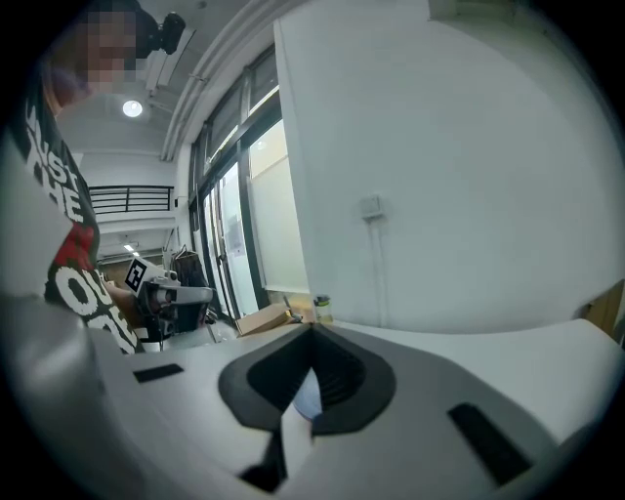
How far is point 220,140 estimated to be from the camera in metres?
1.980

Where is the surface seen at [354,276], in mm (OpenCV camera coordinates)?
(178, 121, 635)

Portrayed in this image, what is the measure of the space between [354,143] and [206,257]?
2848mm

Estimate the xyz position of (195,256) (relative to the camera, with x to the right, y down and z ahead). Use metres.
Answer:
(-2.158, 0.124, 2.281)

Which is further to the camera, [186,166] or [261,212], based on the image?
[186,166]

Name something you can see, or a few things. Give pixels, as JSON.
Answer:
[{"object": "blue plates", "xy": [306, 396]}]

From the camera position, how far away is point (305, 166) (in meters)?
0.698

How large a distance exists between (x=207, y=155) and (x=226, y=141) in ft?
3.942

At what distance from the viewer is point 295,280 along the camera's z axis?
1.242m

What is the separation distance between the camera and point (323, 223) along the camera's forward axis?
68.5 cm

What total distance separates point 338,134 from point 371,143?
0.172 metres

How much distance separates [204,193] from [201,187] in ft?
0.443

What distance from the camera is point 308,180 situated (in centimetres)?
69.9

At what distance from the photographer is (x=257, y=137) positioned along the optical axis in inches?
53.75

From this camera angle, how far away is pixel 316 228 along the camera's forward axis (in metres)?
0.705

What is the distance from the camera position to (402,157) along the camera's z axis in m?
0.462

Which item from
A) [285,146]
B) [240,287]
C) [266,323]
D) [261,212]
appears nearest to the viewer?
[266,323]

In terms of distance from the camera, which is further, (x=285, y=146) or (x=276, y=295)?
(x=276, y=295)
